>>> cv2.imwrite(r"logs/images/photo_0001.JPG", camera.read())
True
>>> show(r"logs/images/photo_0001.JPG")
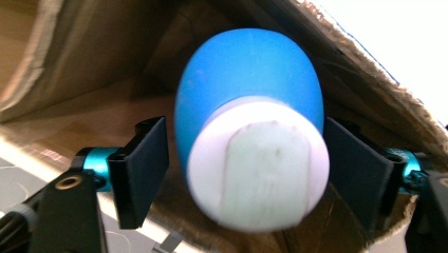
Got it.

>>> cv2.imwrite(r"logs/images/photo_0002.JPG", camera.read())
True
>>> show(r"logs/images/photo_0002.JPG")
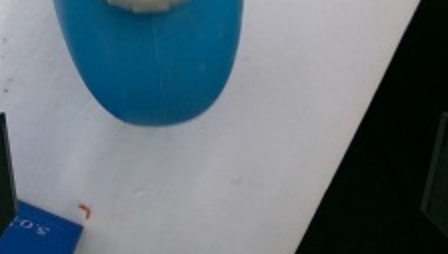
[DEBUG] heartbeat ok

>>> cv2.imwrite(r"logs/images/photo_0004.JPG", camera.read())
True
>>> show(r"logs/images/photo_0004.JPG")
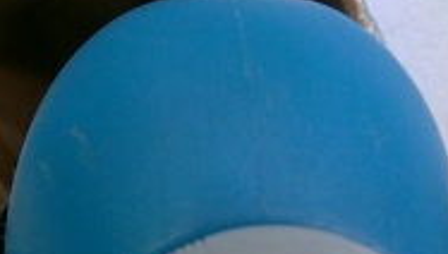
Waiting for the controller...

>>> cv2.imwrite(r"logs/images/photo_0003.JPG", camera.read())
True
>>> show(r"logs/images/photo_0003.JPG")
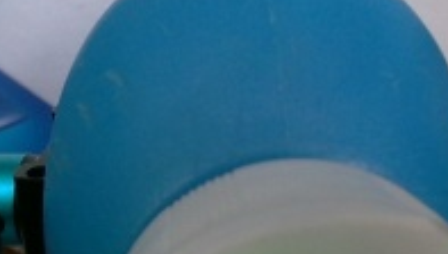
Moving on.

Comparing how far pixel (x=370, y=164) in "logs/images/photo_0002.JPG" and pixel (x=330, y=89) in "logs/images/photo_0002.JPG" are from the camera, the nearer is pixel (x=330, y=89) in "logs/images/photo_0002.JPG".
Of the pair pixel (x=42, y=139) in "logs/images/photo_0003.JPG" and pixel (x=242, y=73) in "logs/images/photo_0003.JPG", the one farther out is pixel (x=42, y=139) in "logs/images/photo_0003.JPG".
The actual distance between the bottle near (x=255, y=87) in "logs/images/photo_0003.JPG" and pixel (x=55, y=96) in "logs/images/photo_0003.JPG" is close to 27.3 centimetres.
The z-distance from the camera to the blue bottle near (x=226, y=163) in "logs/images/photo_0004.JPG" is 8.0 centimetres.
